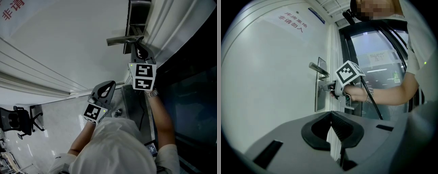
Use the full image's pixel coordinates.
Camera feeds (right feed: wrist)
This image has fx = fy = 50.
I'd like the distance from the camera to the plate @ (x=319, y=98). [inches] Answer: 10.9
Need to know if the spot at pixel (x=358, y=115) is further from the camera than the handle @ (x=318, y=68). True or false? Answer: True.
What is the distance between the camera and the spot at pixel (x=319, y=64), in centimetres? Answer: 30.0
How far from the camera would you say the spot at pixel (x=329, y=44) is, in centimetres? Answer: 40.9
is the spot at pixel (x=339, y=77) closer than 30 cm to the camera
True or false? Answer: True.
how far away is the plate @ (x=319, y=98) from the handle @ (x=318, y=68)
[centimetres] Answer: 15.9
